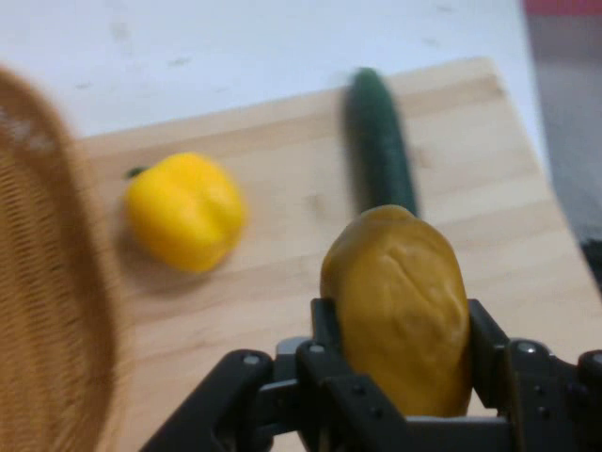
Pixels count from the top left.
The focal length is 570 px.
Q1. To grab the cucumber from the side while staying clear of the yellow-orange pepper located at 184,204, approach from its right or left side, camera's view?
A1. Right.

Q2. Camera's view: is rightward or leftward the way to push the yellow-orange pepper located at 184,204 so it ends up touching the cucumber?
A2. Rightward.

